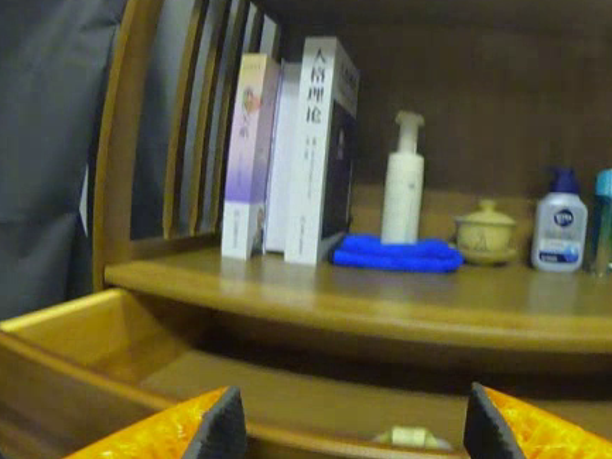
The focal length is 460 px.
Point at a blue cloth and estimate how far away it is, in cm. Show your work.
Pixel: (361, 252)
Opposite edges: (336, 249), (461, 258)
Apparent size = √((461 - 336)² + (258 - 249)²) = 125 px
Physical size ≈ 13.1 cm
Depth = focal length · physical size / apparent size = 460 · 13.1 / 125 = 48.2 cm
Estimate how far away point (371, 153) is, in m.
0.638
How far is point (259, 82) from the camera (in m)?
0.450
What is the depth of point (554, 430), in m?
0.106
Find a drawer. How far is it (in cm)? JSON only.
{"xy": [96, 360], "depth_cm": 30.0}
